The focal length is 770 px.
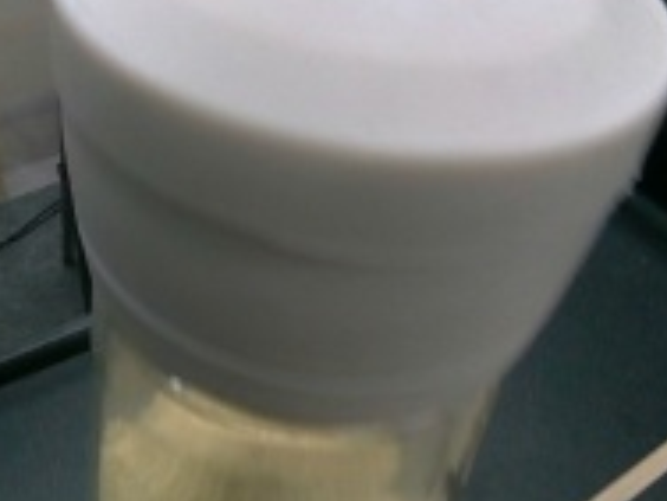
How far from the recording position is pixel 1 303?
53.43 inches

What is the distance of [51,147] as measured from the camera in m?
1.617

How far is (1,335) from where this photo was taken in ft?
4.285

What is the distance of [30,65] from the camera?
145.7cm
